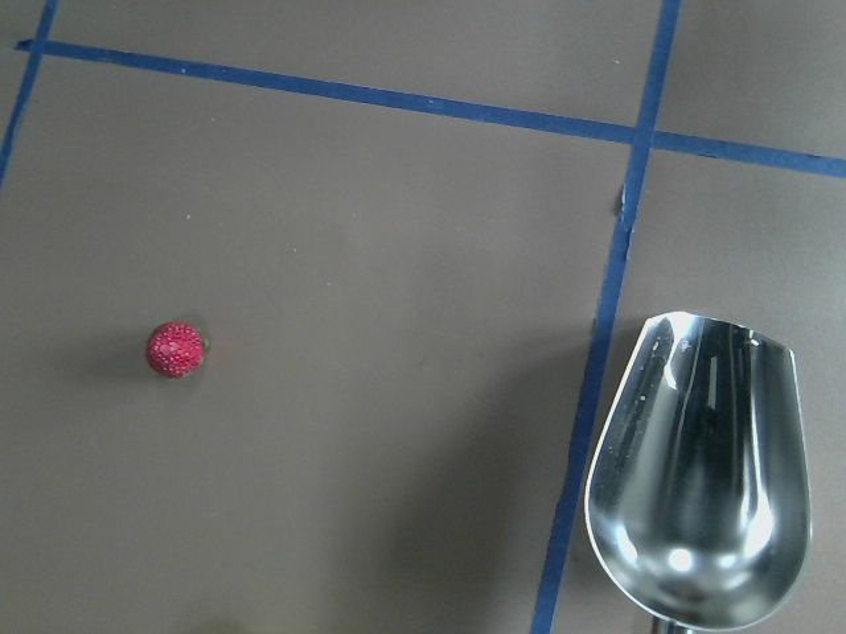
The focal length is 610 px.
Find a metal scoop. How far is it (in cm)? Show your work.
Pixel: (697, 507)
Endpoints: (588, 480), (804, 462)
Span in the image = sqrt((804 - 588)^2 + (480 - 462)^2) = 217 px
True span ≈ 10.1 cm
Distance from the camera = focal length * true span / span in the image = 610 * 10.1 / 217 = 28.4 cm
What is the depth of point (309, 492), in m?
0.347
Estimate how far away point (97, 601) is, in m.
0.359
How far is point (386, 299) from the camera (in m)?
0.353
